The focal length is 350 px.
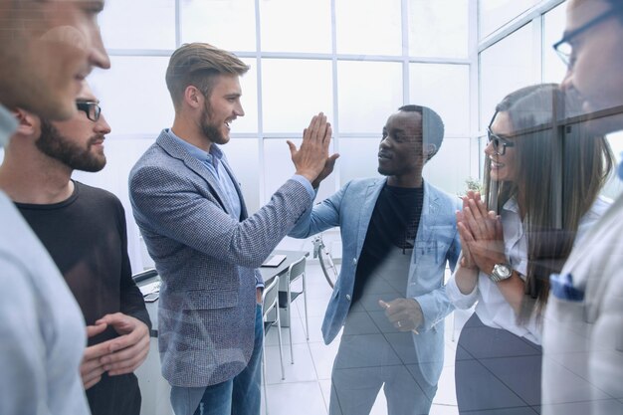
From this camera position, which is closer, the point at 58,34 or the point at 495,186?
the point at 58,34

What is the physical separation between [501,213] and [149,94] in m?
1.02

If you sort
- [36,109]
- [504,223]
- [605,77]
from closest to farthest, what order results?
[36,109], [605,77], [504,223]

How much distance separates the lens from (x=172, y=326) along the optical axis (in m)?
0.82

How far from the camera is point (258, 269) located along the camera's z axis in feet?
3.01

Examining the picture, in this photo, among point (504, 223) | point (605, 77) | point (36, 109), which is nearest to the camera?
point (36, 109)

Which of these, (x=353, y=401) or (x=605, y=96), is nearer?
(x=605, y=96)

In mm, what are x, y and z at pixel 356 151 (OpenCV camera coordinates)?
(131, -162, 1013)

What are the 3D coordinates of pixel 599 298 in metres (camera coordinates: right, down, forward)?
(0.69, 0.22, 0.83)

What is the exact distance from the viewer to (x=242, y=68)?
83 cm

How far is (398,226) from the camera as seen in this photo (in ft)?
3.79

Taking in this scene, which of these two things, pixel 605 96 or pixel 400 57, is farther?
pixel 400 57

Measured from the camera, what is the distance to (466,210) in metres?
1.09

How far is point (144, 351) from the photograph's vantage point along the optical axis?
0.71 metres

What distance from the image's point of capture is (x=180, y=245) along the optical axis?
781 mm

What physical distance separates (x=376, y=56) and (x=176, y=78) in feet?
1.98

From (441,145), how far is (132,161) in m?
0.94

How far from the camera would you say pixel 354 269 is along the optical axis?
3.72 ft

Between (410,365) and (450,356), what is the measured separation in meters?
0.14

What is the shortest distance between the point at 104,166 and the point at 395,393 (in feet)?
3.77

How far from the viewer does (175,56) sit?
801mm

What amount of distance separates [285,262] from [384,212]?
0.38 meters

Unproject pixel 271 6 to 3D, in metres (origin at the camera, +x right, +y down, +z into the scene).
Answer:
(-0.11, -0.54, 0.94)
